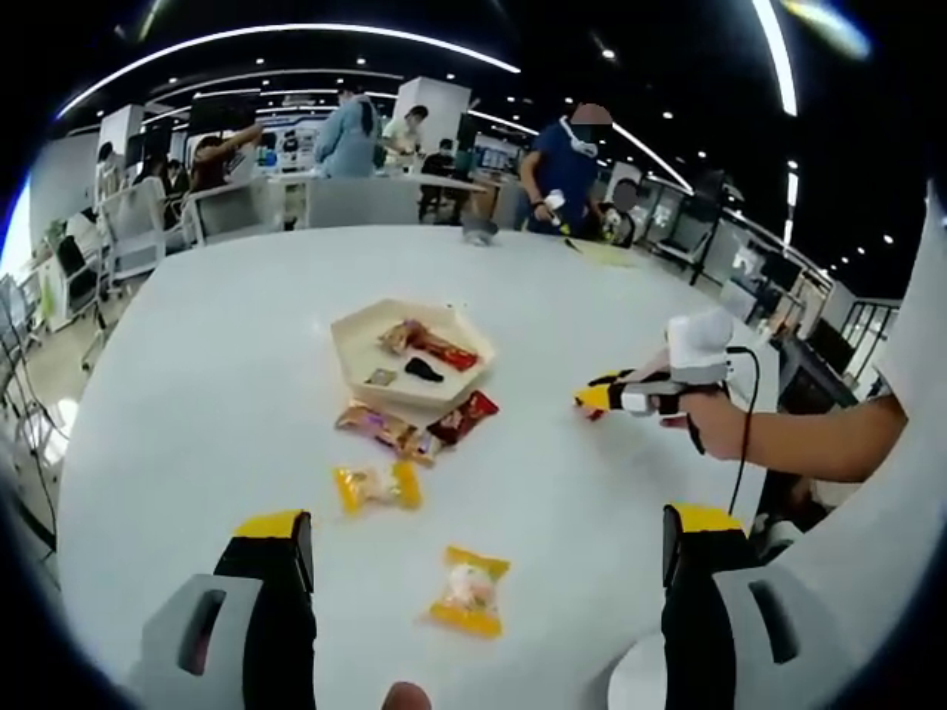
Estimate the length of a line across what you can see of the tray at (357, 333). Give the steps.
True size: about 20.5 cm
Opposite edges: (334, 345), (492, 361)
Size in the image = sqrt((492 - 334)^2 + (361 - 345)^2) = 159 px
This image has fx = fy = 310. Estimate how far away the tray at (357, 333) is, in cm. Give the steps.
Distance from the camera = focal length * true size / size in the image = 310 * 20.5 / 159 = 40.0 cm
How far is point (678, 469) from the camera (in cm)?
34.7
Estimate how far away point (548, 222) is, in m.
1.359
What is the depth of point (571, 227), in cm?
148.6
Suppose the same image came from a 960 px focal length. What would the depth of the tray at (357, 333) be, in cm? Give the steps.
Distance from the camera = focal length * true size / size in the image = 960 * 20.5 / 159 = 123.8 cm
